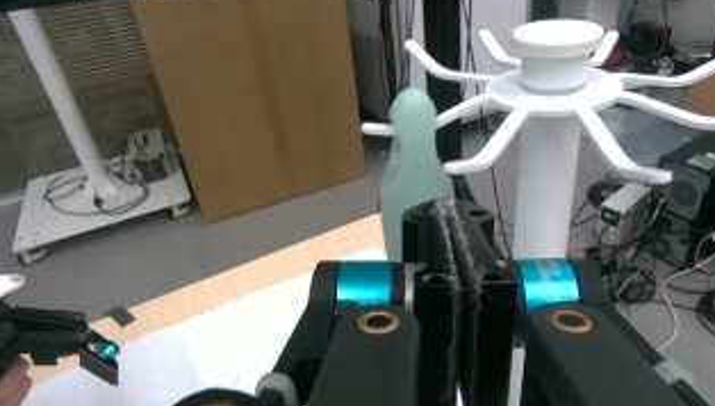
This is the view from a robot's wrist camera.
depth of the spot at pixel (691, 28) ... 2781 millimetres
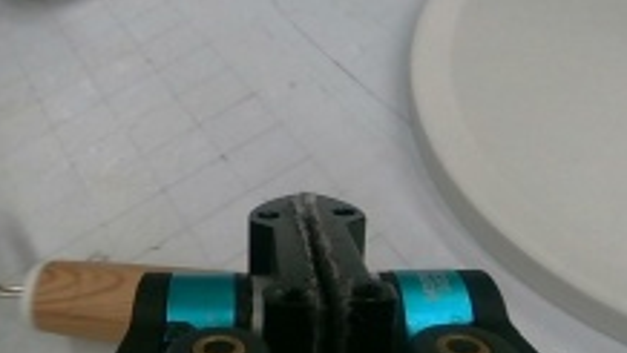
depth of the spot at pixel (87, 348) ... 177 millimetres
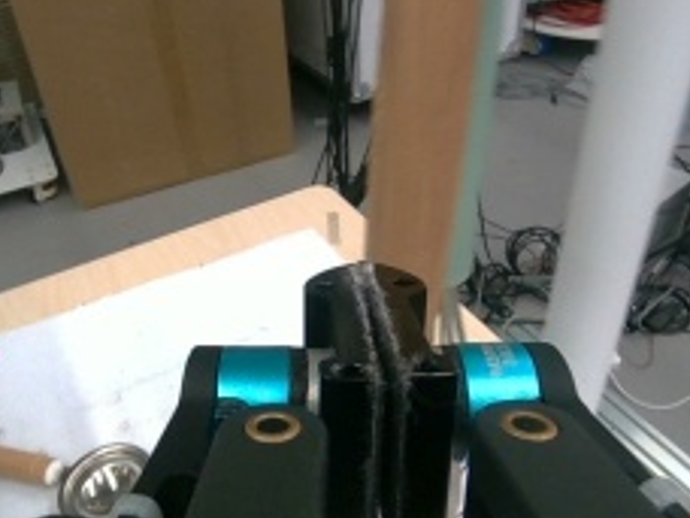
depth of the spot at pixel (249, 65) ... 2029 millimetres
